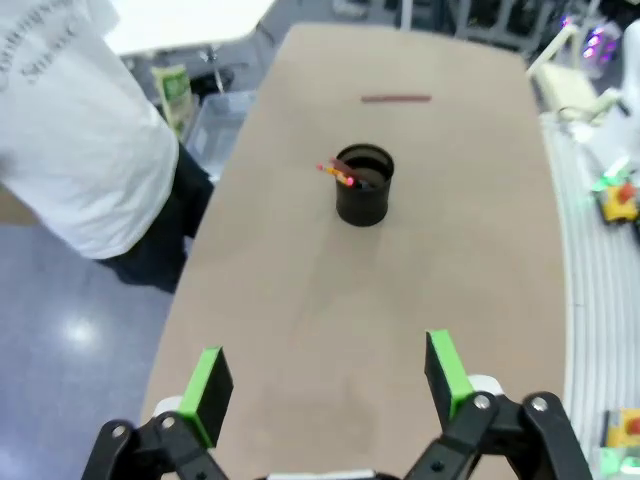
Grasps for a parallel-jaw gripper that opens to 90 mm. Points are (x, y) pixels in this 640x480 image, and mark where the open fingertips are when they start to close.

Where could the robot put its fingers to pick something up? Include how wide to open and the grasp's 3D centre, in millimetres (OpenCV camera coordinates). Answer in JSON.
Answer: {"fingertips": [[326, 179], [393, 189]], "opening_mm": 90, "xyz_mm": [52, -85, 475]}

